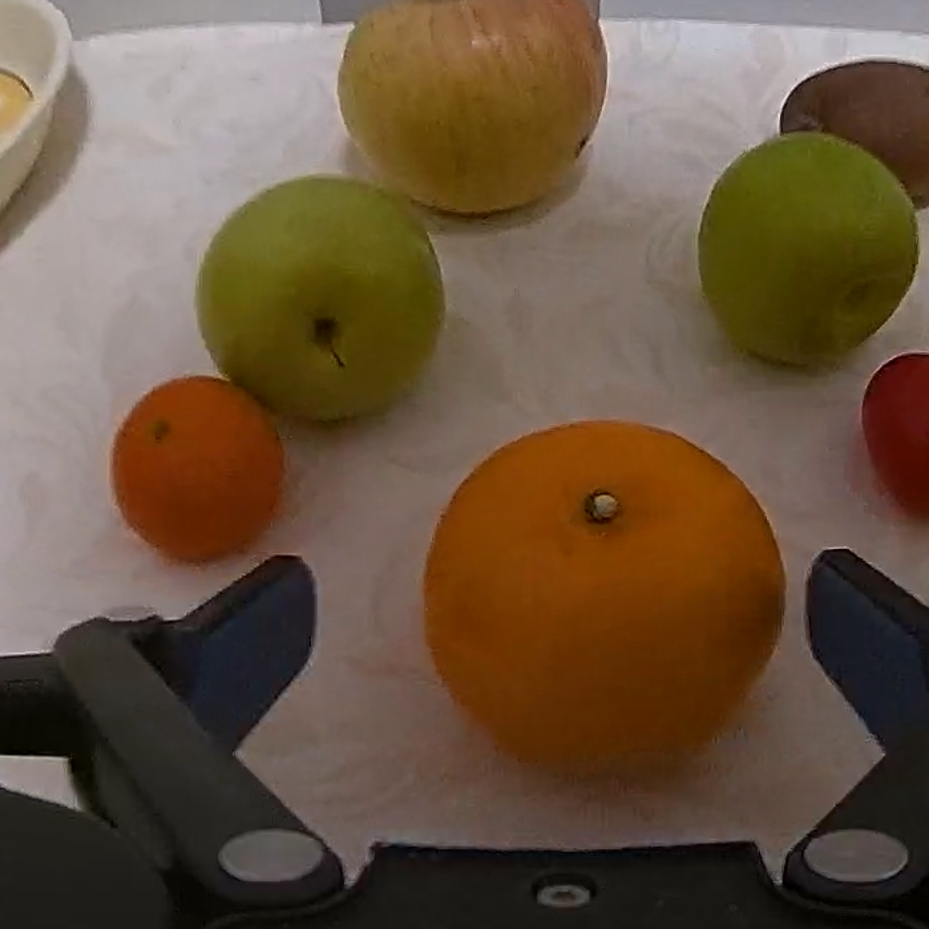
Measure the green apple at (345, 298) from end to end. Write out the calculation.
Physical span: about 5.3 cm
Opposite edges: (197, 298), (443, 298)
Span in the image = 443 - 197 = 246 px
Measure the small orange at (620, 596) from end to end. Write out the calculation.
Physical span: about 5.8 cm
Opposite edges: (424, 596), (783, 596)
Span in the image = 783 - 424 = 359 px
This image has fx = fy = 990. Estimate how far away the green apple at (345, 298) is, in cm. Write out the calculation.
Depth = focal length * physical span / span in the image = 990 * 5.3 / 246 = 21.3 cm
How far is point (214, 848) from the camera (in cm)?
6.1
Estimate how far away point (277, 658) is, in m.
0.130
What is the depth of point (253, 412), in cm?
19.3
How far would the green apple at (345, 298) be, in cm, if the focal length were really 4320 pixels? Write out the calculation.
Depth = focal length * physical span / span in the image = 4320 * 5.3 / 246 = 93.1 cm
